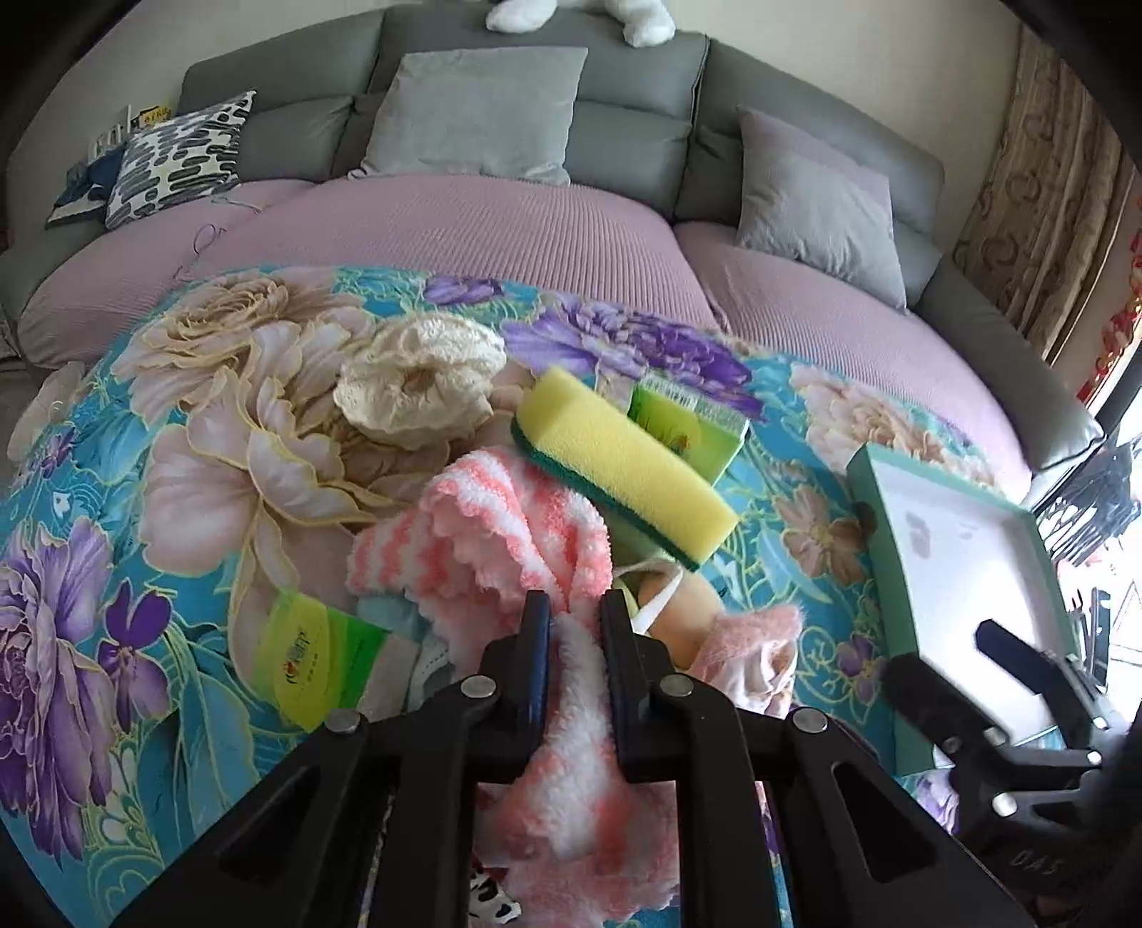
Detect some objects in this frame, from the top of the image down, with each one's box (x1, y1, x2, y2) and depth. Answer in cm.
1. gray pillow: [737, 108, 906, 310], 59.0 cm
2. cream scrunchie: [333, 313, 507, 450], 22.5 cm
3. yellow green sponge: [512, 368, 738, 570], 15.0 cm
4. green tissue pack: [627, 375, 749, 485], 22.3 cm
5. green tissue pack: [252, 591, 420, 731], 12.2 cm

